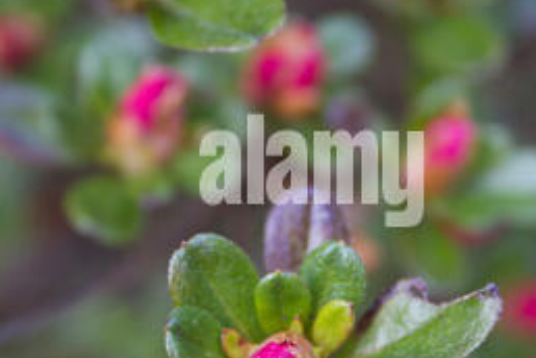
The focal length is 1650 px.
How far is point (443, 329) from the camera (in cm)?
18.6
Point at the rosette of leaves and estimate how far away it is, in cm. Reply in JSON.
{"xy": [333, 336], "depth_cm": 19.2}
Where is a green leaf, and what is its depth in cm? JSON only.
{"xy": [410, 348], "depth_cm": 19.0}
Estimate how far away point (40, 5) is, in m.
0.286
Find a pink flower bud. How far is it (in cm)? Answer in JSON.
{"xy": [148, 121], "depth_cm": 23.7}
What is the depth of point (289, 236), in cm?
19.9
